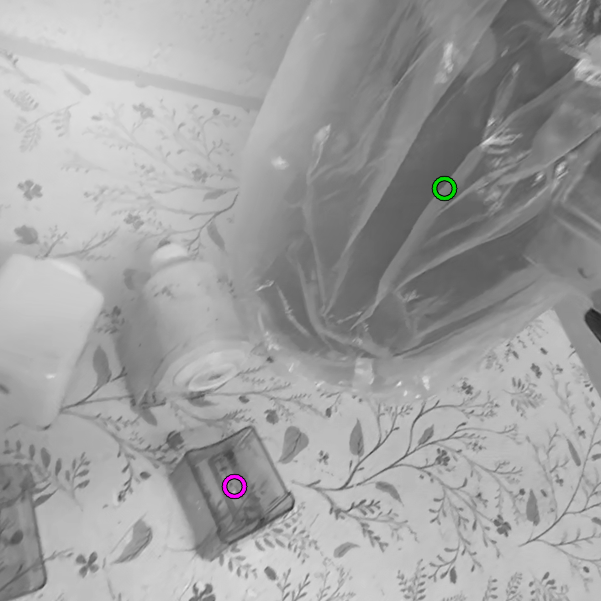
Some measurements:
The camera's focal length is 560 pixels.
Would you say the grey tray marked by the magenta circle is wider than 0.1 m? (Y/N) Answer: N
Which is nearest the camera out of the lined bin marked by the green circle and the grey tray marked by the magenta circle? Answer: the lined bin
